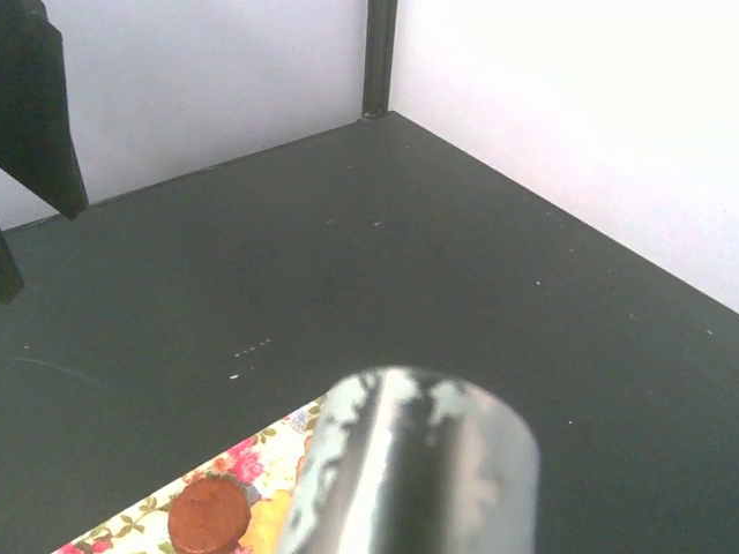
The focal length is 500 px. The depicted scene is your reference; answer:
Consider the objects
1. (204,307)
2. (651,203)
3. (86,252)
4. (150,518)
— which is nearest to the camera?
(150,518)

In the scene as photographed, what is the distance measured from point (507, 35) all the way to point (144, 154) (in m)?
0.444

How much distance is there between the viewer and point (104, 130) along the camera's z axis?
55.4cm

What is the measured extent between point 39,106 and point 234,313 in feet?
0.763

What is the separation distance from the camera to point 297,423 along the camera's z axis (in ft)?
1.118

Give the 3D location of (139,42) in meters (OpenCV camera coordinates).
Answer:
(-0.242, -0.247, 0.527)

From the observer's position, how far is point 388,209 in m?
0.548

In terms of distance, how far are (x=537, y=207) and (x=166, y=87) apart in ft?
1.459

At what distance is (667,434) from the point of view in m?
0.360

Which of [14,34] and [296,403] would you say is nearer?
[14,34]

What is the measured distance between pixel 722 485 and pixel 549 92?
1.348 feet

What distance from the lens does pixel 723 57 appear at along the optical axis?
0.409 metres

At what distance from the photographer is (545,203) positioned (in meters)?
0.578

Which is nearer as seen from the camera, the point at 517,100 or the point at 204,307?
the point at 204,307

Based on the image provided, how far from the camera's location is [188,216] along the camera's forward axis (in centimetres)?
51.8

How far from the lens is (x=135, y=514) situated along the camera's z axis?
29.1cm

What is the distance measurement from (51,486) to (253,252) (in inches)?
9.71

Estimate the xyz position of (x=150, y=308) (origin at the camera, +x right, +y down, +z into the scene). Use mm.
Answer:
(-183, 27, 422)

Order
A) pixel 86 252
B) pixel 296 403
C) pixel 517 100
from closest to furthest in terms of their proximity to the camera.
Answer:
1. pixel 296 403
2. pixel 86 252
3. pixel 517 100

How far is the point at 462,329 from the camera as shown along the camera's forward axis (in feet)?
1.394

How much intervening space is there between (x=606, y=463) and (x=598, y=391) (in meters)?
0.061

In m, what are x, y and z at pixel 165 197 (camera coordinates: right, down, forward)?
(-0.219, -0.085, 0.541)

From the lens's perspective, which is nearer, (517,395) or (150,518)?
(150,518)
